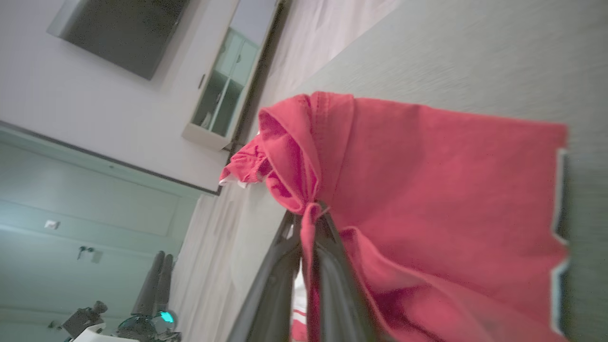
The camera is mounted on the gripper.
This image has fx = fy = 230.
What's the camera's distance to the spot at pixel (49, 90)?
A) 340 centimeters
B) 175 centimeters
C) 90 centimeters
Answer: B
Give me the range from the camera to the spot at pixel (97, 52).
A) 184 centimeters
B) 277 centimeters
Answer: A
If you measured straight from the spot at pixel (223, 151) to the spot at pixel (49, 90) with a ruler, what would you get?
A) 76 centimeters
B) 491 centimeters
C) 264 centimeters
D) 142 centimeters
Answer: D
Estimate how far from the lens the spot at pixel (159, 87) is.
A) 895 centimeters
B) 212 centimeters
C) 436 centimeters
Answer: B
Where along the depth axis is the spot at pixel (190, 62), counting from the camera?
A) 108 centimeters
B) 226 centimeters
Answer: B
